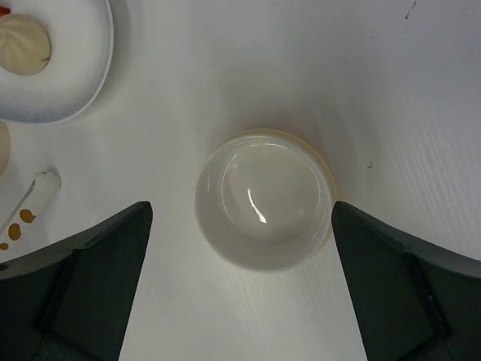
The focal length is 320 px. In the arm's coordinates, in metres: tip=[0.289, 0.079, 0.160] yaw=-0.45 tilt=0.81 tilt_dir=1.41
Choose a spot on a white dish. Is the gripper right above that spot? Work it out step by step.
White dish: at (266, 191)
Going straight down, the gripper lands at: (289, 174)
Error right in the image ≈ -0.021 m
Error up in the image ≈ -0.017 m
Image right, in the arm's axes = (cos(yaw), sin(yaw)) = (cos(-0.45), sin(-0.45)) = (0.900, -0.435)
Image up, in the arm's axes = (-sin(yaw), cos(yaw)) = (0.435, 0.900)
Move = error right × image right + error up × image up = -0.021 × (0.900, -0.435) + (-0.017) × (0.435, 0.900) = (-0.026, -0.006) m
Target = tip + move = (0.289, 0.079) + (-0.026, -0.006) = (0.263, 0.073) m
Length of the move = √((-0.026)² + (-0.006)²) = 0.027 m
Lined up (within 0.02 m)? 0.027 ≥ 0.02, so no
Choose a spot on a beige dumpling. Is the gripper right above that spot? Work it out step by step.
Beige dumpling: at (20, 45)
Going straight down, the gripper lands at: (289, 174)
Error right in the image ≈ -0.259 m
Error up in the image ≈ 0.124 m
Image right, in the arm's axes = (cos(yaw), sin(yaw)) = (cos(-0.45), sin(-0.45)) = (0.900, -0.435)
Image up, in the arm's axes = (-sin(yaw), cos(yaw)) = (0.435, 0.900)
Move = error right × image right + error up × image up = -0.259 × (0.900, -0.435) + 0.124 × (0.435, 0.900) = (-0.179, 0.224) m
Target = tip + move = (0.289, 0.079) + (-0.179, 0.224) = (0.110, 0.303) m
Length of the move = √((-0.179)² + 0.224²) = 0.287 m
Lined up (within 0.02 m)? 0.287 ≥ 0.02, so no
